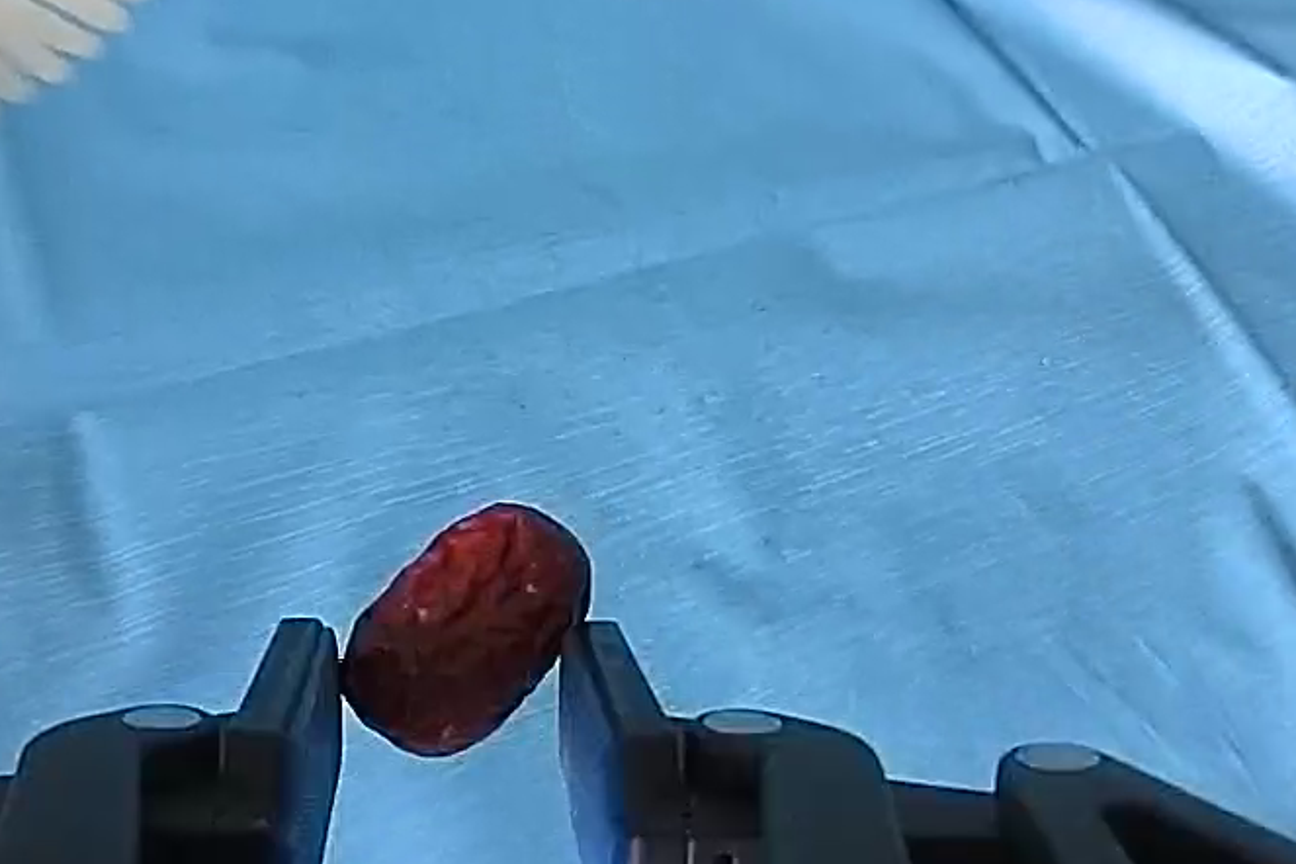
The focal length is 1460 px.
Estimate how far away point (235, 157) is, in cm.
41.2
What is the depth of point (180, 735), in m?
0.103
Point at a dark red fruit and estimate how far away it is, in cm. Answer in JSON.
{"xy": [460, 634], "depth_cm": 13.8}
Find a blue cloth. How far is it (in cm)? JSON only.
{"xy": [970, 315], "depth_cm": 38.5}
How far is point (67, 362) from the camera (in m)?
0.360
